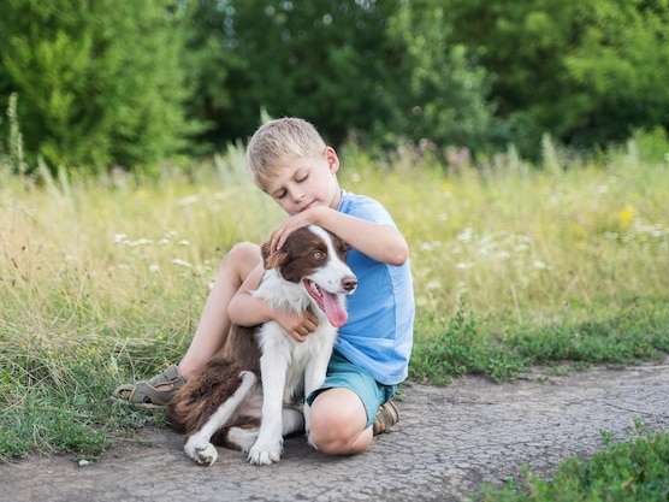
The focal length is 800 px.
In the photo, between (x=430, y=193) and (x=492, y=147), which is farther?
(x=492, y=147)

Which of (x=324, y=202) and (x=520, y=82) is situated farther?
(x=520, y=82)

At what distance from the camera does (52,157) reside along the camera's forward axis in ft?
52.0

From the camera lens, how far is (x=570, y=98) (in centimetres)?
2367

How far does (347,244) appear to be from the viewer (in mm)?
3748

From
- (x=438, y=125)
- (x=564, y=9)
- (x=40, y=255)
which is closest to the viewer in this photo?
(x=40, y=255)

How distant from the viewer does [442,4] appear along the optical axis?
25054mm

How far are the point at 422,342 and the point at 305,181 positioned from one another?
6.82 feet

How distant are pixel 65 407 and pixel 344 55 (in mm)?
21386

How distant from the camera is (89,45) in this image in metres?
15.5

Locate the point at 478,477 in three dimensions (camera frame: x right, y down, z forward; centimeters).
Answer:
(63, 98, 352)

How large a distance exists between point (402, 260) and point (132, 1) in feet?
48.2

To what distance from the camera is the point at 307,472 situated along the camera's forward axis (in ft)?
11.8

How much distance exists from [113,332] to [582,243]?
485 centimetres

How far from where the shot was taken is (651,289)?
7.04 metres

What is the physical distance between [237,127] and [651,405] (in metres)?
22.8

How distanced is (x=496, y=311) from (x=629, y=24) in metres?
17.7

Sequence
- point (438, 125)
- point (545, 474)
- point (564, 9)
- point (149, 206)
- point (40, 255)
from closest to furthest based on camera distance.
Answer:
point (545, 474)
point (40, 255)
point (149, 206)
point (438, 125)
point (564, 9)

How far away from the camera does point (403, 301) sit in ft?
13.5

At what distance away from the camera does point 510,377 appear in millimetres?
5222

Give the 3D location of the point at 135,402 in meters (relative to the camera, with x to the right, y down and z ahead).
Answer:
(-1.09, 0.83, 4.39)

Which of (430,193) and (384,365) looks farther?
(430,193)

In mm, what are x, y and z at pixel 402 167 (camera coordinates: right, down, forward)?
(979, -1197, 11623)
